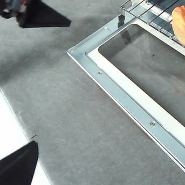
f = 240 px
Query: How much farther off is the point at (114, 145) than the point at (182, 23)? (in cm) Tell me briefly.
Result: Estimated 6.2 centimeters.
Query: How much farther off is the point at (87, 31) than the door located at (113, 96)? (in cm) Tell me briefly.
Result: Estimated 13.3 centimeters.
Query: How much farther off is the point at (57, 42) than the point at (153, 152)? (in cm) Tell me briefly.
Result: Estimated 17.8 centimeters.
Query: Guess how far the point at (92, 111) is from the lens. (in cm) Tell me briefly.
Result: 40.0 centimeters or so.
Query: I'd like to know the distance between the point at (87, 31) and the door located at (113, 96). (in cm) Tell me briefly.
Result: Just about 19.3 centimeters.
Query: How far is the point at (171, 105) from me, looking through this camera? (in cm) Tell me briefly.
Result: Roughly 36.7 centimeters from the viewpoint.
